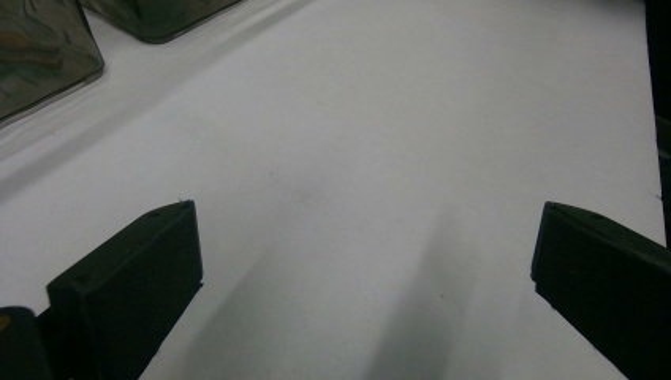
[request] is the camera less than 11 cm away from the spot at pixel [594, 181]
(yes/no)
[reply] no
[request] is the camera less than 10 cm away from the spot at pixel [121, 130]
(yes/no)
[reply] no
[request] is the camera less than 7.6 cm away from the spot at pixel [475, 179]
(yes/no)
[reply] no
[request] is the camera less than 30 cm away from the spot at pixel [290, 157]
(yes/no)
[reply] yes
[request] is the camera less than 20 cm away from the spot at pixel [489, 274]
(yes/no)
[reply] yes
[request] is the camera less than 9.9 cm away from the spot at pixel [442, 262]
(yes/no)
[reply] no
